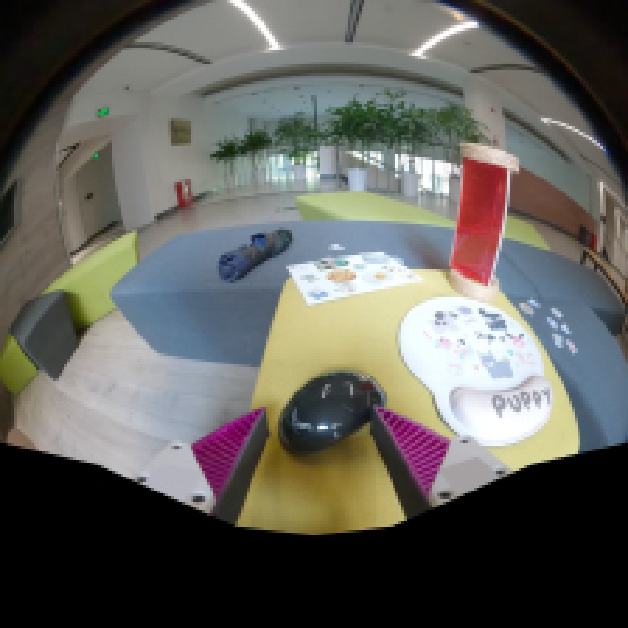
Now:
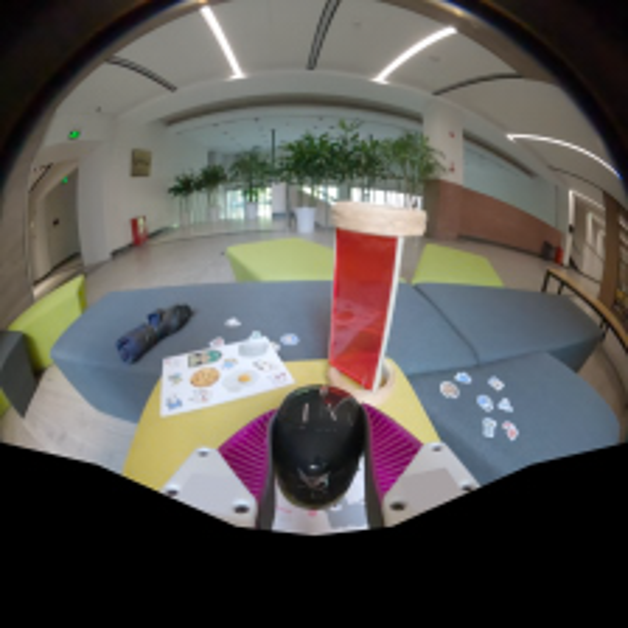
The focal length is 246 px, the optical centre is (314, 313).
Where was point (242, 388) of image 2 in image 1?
[381, 282]
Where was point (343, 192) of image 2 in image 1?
[390, 156]
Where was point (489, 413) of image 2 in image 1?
[556, 330]
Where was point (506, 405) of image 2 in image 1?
[566, 328]
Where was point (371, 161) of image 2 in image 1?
[419, 128]
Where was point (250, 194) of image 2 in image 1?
[296, 158]
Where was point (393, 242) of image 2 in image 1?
[505, 173]
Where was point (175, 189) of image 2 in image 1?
[218, 154]
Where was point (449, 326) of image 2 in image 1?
[515, 268]
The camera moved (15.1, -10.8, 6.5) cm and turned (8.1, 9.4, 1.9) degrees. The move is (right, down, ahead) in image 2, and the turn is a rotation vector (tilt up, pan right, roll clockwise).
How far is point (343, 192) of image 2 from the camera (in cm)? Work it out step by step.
In image 1: (390, 156)
Lens distortion: too large to triangulate
Estimated depth ≈ 422.9 cm
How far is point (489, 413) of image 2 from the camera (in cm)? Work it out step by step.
In image 1: (556, 330)
Lens distortion: too large to triangulate
Estimated depth ≈ 32.3 cm
